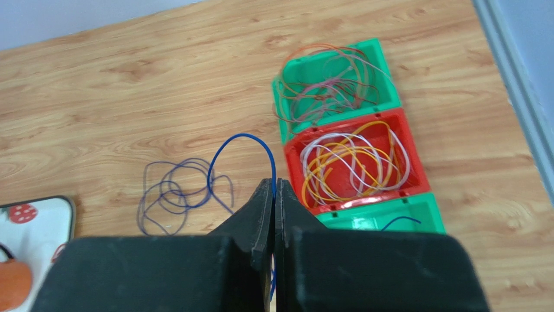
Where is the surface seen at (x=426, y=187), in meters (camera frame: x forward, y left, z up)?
(0.347, -0.192, -0.041)

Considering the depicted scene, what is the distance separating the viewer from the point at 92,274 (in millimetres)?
32

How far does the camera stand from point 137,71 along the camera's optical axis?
607 mm

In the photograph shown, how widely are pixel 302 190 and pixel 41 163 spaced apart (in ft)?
1.858

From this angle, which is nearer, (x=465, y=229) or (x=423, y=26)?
(x=465, y=229)

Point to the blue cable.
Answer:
(244, 134)

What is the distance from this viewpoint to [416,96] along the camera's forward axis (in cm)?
46.5

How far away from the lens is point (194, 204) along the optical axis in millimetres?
490

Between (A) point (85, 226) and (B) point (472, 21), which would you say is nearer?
(B) point (472, 21)

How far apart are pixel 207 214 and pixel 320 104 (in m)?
0.266

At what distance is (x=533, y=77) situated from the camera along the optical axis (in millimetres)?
464

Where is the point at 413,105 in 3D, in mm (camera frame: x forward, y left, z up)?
(462, -233, 81)

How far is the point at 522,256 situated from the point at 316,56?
401 millimetres

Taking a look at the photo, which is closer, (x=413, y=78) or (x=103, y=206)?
(x=413, y=78)

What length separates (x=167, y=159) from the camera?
52.7 centimetres

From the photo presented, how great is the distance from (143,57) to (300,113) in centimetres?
39.4

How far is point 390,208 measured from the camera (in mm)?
349

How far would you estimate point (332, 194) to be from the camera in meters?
0.440
